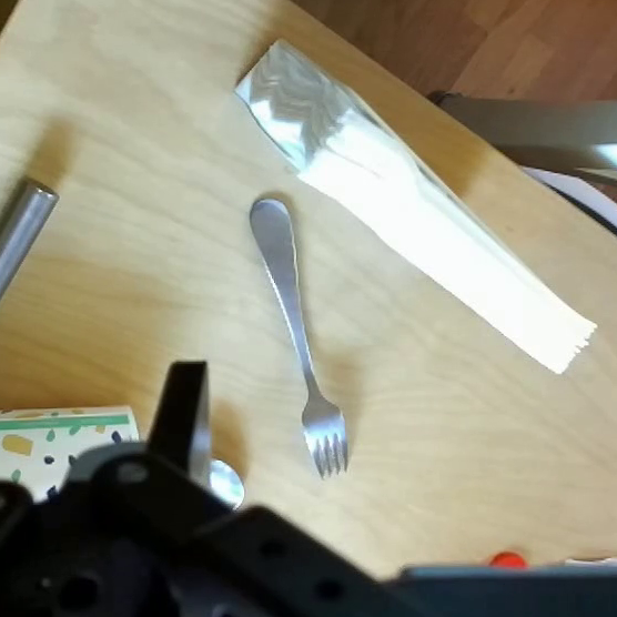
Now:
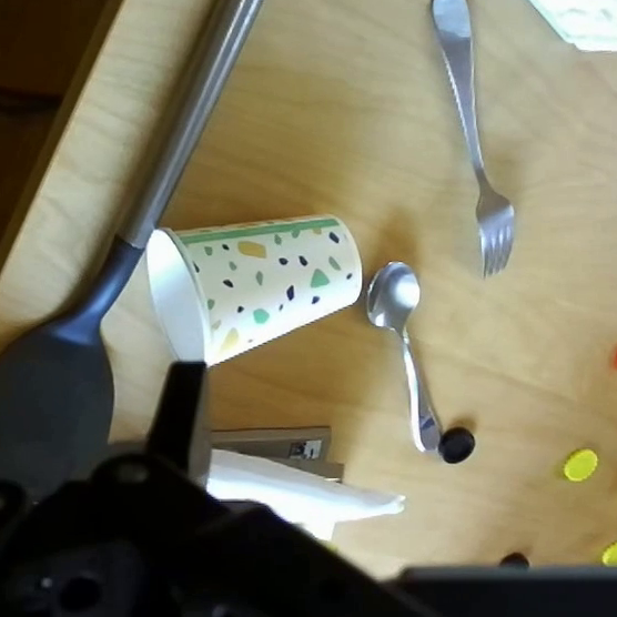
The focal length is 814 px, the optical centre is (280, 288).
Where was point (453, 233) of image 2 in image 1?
[285, 430]
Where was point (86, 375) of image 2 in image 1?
out of view
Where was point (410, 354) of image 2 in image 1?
hidden
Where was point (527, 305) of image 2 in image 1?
[376, 510]
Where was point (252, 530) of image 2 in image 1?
on the gripper
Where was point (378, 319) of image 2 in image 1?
hidden
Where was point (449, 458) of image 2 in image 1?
out of view
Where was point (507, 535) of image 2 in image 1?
out of view
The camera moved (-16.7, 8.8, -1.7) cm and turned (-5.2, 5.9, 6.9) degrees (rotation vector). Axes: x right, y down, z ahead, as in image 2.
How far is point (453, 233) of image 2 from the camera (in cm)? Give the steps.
Match in image 1: (285, 430)
Lens distortion: small
With the camera's turn undone = (285, 430) rotated by (5.2, -5.9, -6.9) degrees = (214, 359)
Disparity in x = 214 - 453 = -239 px
Pixels from centre = 214 - 280 = -66 px
Depth = (focal length * move right - pixels from centre * move ahead) / disparity = (814 * (-16.7) - (-66) * (-1.7)) / (-239) = (-13593.8 - 112.2) / (-239) = -13706 / (-239) = 57.3 cm
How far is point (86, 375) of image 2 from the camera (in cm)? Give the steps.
Match in image 1: out of view, so can't triangulate
Depth by eye: about 50.3 cm
